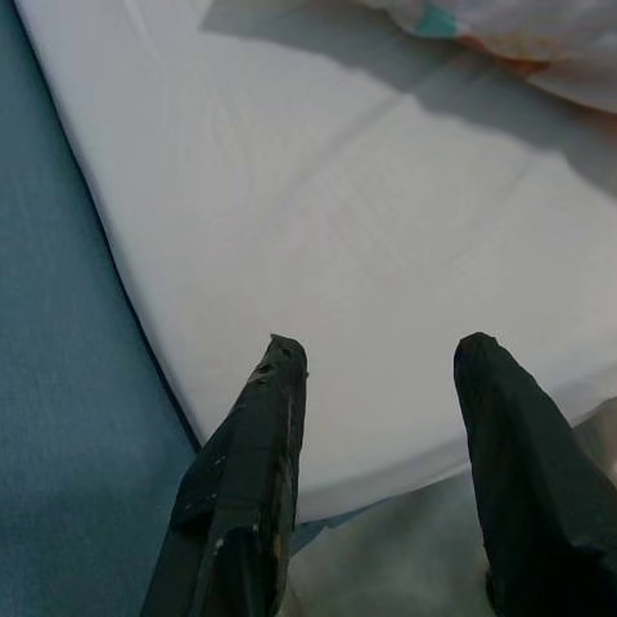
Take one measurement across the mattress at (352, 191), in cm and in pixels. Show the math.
Real size ≈ 32.6 cm
Endpoints: (124, 279), (575, 107)
Size in the image = √((575 - 124)² + (279 - 107)²) = 483 px
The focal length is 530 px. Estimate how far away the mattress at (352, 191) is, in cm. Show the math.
Depth = focal length · real size / size in the image = 530 · 32.6 / 483 = 35.8 cm
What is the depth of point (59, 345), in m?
0.283
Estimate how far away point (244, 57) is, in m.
0.399
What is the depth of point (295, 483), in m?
0.086
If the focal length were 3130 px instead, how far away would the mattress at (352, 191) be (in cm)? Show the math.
Depth = focal length · real size / size in the image = 3130 · 32.6 / 483 = 211.3 cm
